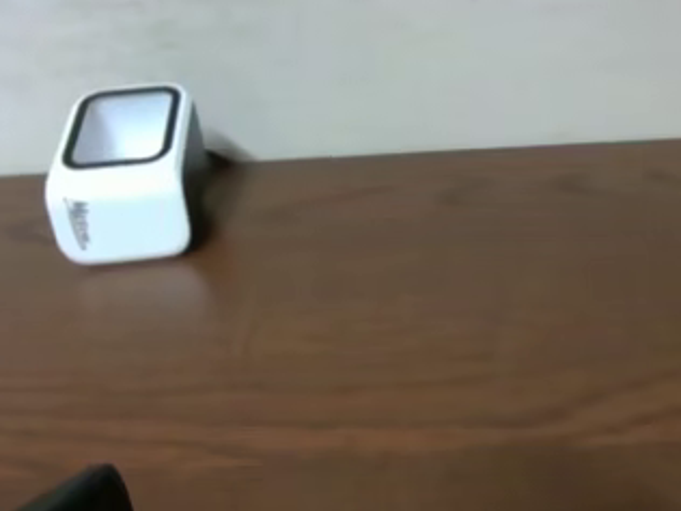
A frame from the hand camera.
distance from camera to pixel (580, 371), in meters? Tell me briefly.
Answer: The camera sees pixel (580, 371) at a depth of 0.345 m.
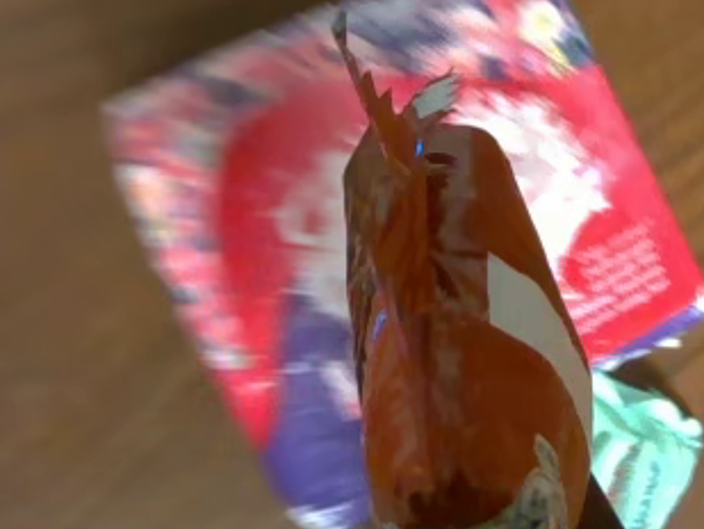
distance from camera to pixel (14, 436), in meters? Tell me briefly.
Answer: The camera sees pixel (14, 436) at a depth of 0.228 m.
